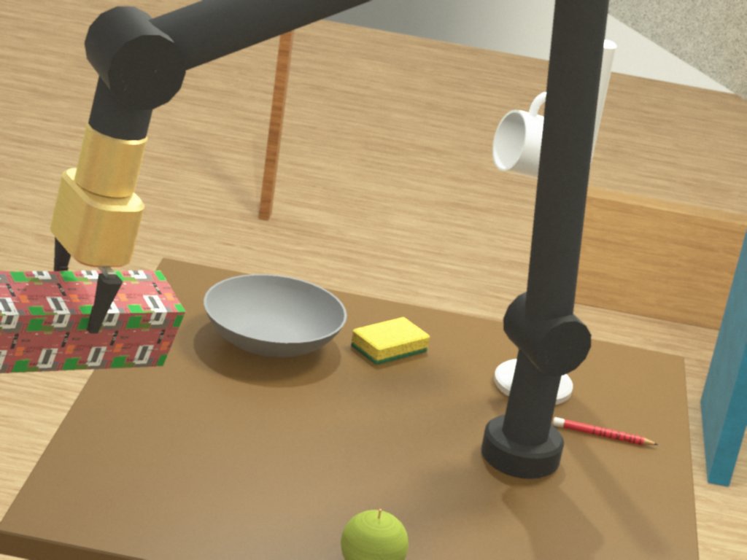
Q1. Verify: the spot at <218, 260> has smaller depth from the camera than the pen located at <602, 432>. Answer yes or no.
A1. No.

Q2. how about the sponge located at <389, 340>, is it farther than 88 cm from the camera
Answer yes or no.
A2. Yes.

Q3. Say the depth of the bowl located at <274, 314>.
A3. 211 cm.

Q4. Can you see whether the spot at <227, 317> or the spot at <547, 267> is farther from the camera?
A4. The spot at <227, 317>.

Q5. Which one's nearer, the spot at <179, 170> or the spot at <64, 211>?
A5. The spot at <64, 211>.

